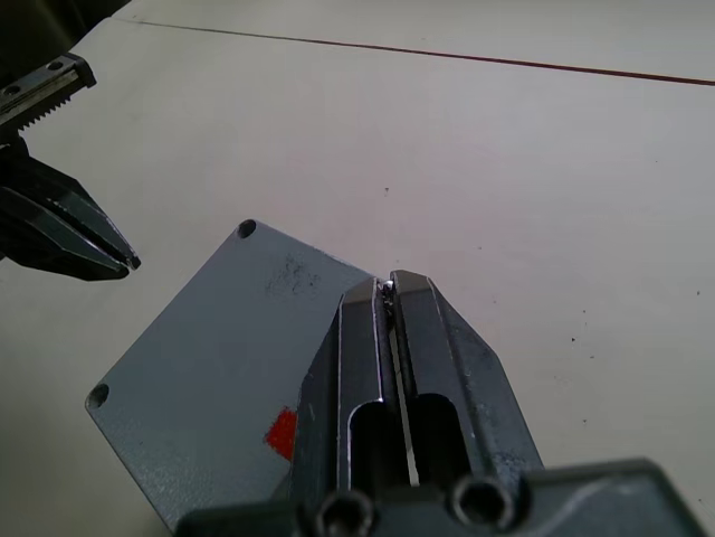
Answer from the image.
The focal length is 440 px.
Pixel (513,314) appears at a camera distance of 158 millimeters.
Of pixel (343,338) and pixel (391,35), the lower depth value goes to pixel (343,338).
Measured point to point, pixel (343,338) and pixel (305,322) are 38 millimeters apart.
